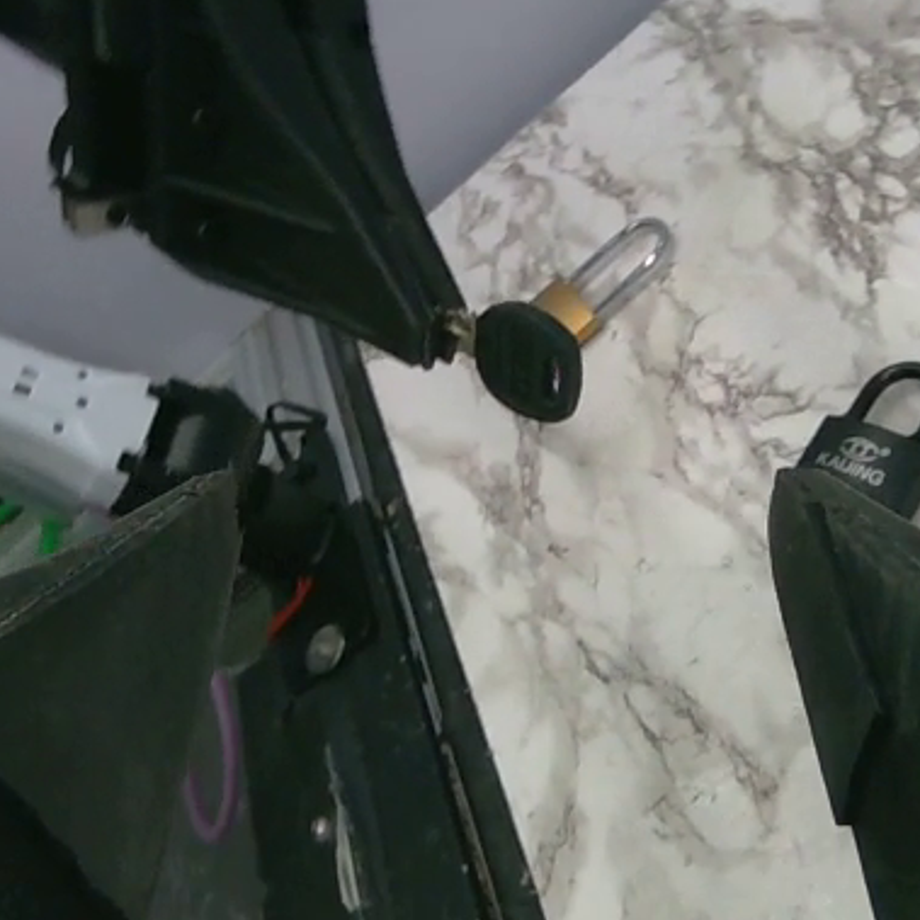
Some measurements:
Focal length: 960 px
Am I right that the small key at (525,353) is wider than 40 mm? Answer: No.
What distance is the black metal padlock from the camera at? Answer: About 393 mm.
How much is the distance from the black metal padlock at (892,467) to the small key at (525,353)? Answer: About 243 mm.
